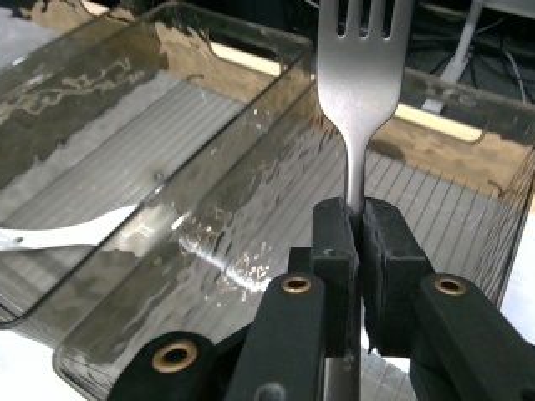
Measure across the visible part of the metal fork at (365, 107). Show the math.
True size ≈ 1.7 cm
Opposite edges: (320, 101), (392, 112)
Size in pixels = sqrt((392 - 320)^2 + (112 - 101)^2) = 73 px
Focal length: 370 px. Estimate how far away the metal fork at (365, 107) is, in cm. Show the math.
Distance = focal length * true size / size in pixels = 370 * 1.7 / 73 = 8.6 cm
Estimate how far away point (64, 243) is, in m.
0.256
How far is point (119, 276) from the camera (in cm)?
18.5
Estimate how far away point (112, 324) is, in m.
0.170
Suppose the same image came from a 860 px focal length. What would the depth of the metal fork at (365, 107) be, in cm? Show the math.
Distance = focal length * true size / size in pixels = 860 * 1.7 / 73 = 20.0 cm
